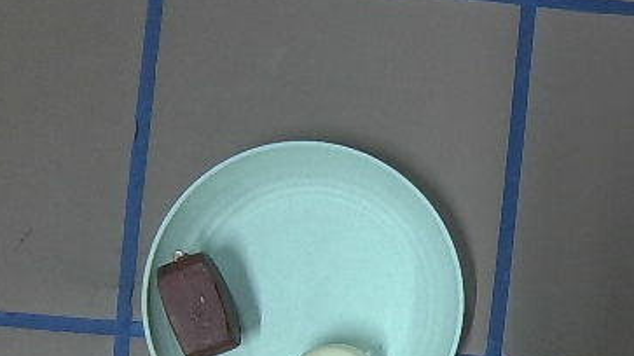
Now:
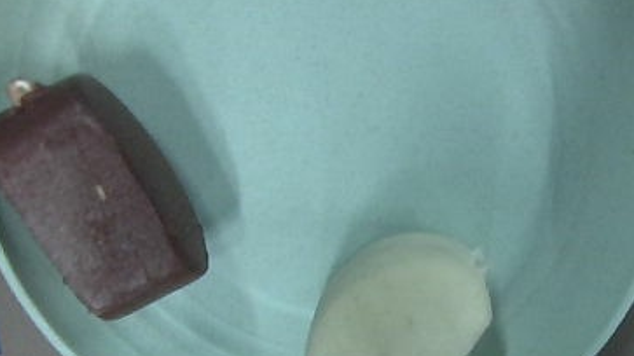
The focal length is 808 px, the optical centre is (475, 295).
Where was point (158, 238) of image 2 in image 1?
[221, 323]
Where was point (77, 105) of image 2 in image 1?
[200, 263]
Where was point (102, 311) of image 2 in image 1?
[188, 353]
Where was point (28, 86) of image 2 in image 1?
[181, 254]
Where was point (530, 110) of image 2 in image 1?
[404, 293]
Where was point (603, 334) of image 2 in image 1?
out of view
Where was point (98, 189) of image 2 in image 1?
[201, 298]
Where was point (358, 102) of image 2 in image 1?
[324, 280]
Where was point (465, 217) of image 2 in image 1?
[368, 341]
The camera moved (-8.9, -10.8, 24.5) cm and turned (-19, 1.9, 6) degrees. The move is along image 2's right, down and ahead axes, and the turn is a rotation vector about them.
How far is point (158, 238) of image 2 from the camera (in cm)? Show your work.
In image 1: (221, 323)
Lens distortion: small
With the camera's turn undone = (221, 323) rotated by (19, -1.9, -6) degrees = (170, 77)
Shift in y = 77 - 238 = -161 px
Pixels from centre = 77 - 295 = -218 px
Depth = (focal length * move down - pixels from centre * move ahead) / shift = (808 * (-10.8) - (-218) * 24.5) / (-161) = (-8726.4 - (-5341)) / (-161) = -3385.4 / (-161) = 21.0 cm
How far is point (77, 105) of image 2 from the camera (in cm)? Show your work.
In image 1: (200, 263)
Lens distortion: small
With the camera's turn undone = (200, 263) rotated by (19, -1.9, -6) degrees = (133, 13)
Shift in y = 13 - 105 = -92 px
Pixels from centre = 13 - 295 = -282 px
Depth = (focal length * move down - pixels from centre * move ahead) / shift = (808 * (-10.8) - (-282) * 24.5) / (-92) = (-8726.4 - (-6909)) / (-92) = -1817.4 / (-92) = 19.8 cm
